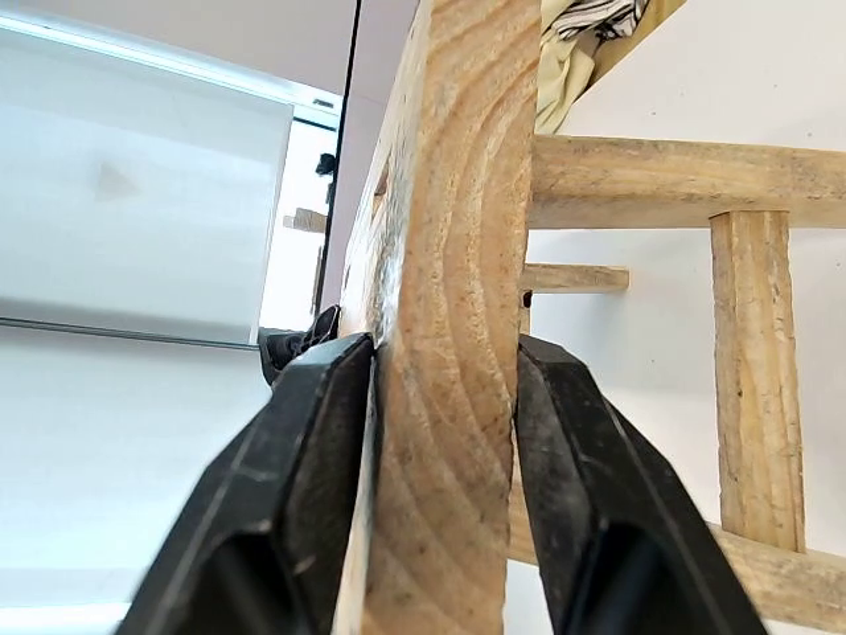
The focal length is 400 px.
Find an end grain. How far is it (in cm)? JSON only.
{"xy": [451, 331], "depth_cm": 8.1}
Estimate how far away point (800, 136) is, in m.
0.22
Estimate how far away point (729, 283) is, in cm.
11.4
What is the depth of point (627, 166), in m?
0.10
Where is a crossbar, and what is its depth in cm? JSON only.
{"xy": [756, 384], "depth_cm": 11.0}
